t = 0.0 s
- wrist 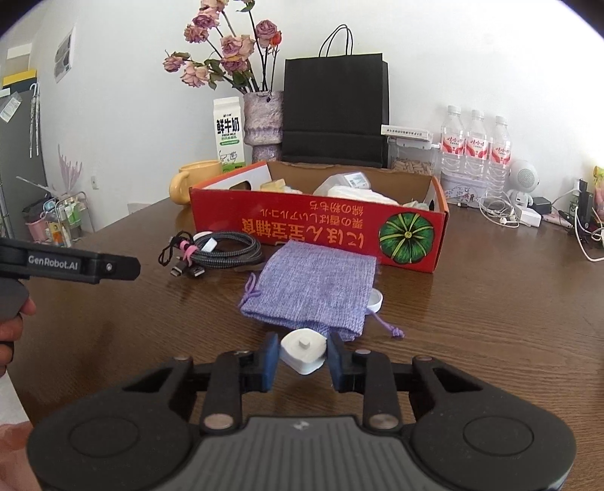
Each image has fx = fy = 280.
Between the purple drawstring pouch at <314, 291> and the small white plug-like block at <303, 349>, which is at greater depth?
the purple drawstring pouch
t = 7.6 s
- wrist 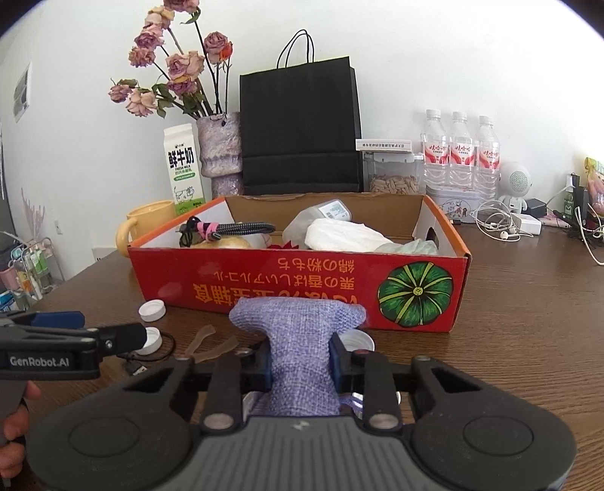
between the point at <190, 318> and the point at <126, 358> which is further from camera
the point at <190, 318>
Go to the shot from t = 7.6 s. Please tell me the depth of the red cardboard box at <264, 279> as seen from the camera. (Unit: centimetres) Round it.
23 centimetres
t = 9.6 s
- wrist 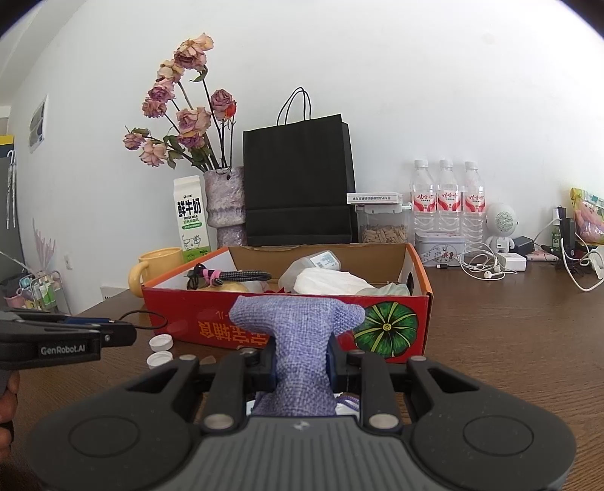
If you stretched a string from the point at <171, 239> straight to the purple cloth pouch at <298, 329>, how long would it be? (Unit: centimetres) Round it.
91 centimetres
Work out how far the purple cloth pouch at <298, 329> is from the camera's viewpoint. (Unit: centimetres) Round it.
12 centimetres
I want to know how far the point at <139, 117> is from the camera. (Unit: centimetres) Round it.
81 centimetres
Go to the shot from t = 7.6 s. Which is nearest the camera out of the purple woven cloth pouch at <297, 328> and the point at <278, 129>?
the purple woven cloth pouch at <297, 328>
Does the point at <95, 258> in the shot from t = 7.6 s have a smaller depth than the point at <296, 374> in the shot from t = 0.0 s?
nope
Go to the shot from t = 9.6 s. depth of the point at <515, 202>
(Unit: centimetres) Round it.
54 centimetres
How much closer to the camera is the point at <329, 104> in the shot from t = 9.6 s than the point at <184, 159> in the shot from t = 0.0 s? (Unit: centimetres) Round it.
32 centimetres
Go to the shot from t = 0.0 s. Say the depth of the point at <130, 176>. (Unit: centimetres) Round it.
112 centimetres
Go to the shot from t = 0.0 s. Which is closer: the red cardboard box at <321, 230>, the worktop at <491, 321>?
the worktop
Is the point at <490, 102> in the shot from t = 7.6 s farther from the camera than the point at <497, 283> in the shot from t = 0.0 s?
yep
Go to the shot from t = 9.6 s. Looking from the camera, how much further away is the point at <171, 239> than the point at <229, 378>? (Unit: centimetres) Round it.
82 centimetres
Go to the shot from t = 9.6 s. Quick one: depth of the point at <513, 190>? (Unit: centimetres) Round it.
54 centimetres
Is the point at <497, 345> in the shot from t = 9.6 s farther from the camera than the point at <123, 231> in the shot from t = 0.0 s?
nope
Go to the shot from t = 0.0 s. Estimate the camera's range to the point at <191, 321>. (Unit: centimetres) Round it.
23 centimetres
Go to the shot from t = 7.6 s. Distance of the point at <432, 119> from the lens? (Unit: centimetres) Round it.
49 centimetres
